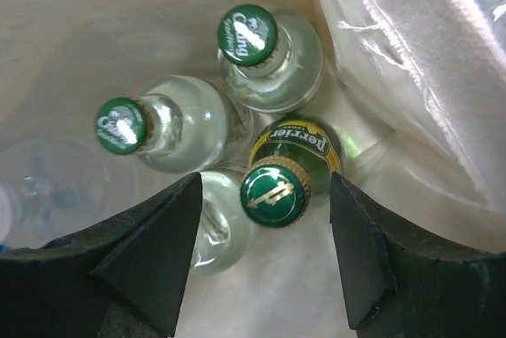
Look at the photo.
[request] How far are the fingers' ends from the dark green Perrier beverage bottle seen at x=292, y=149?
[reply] My estimate: 38 mm.
